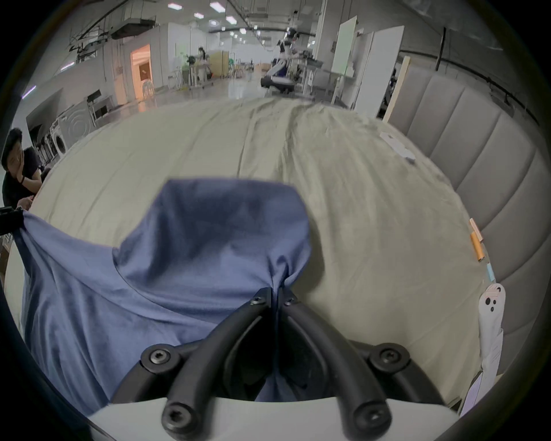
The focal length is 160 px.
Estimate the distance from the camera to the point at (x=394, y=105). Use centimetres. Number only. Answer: 48.4
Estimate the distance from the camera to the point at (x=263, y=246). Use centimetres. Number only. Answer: 13.9
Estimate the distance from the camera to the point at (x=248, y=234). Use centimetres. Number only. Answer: 14.8
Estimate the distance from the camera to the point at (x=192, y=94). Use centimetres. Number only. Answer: 287.4
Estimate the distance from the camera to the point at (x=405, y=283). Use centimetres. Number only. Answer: 13.5
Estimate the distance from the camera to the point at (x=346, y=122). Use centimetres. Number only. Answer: 41.7
